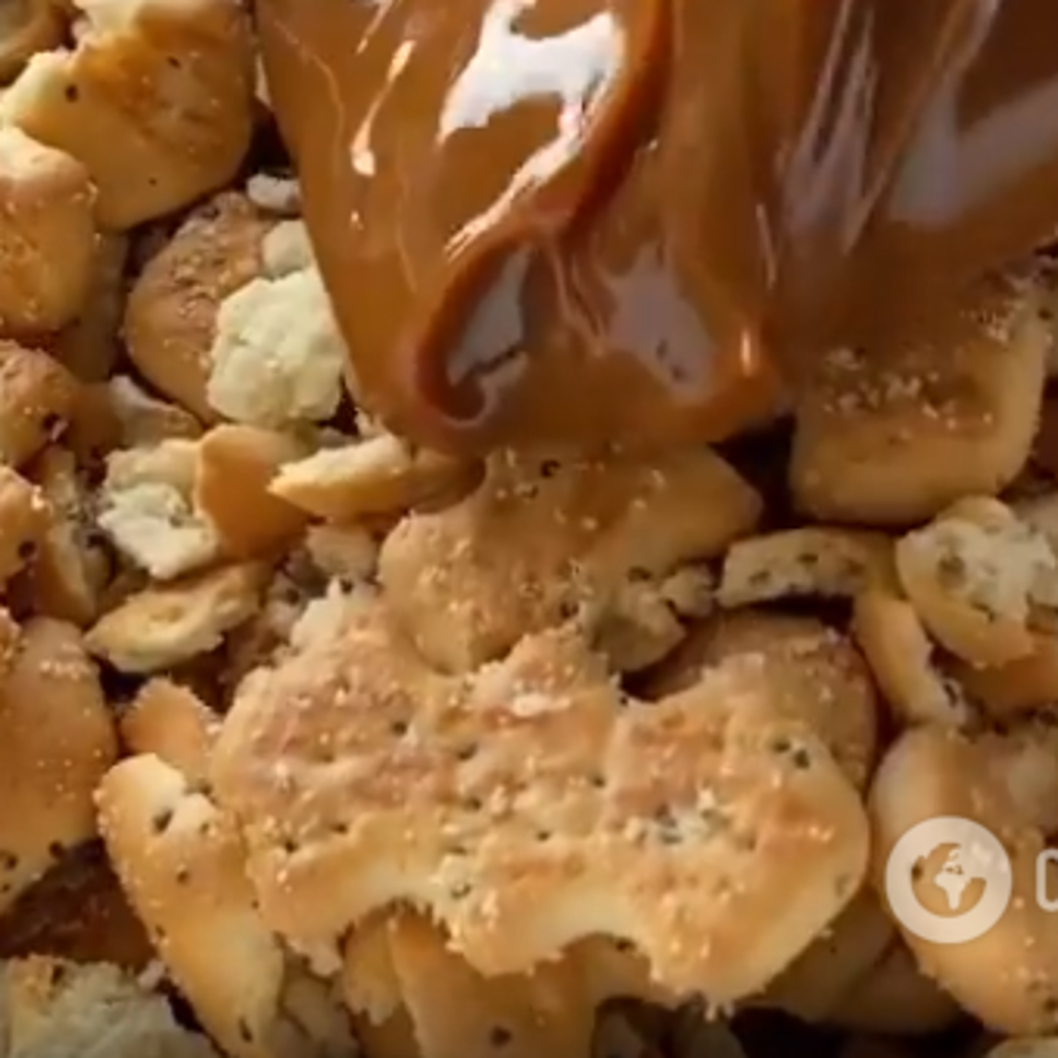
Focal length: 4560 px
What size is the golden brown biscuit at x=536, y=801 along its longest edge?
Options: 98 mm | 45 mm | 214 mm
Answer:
45 mm
